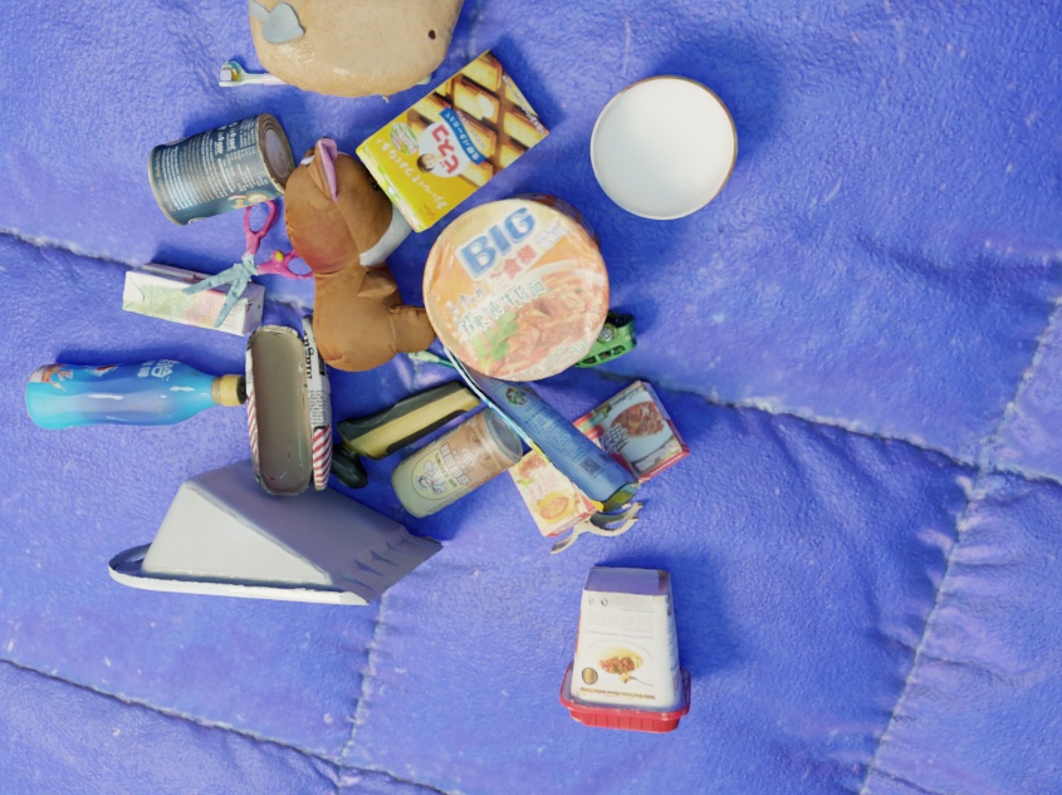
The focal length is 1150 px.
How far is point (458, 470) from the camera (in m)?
1.039
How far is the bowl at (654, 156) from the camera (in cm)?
93.1
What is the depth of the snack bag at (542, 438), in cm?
98.3
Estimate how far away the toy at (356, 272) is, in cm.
98.7
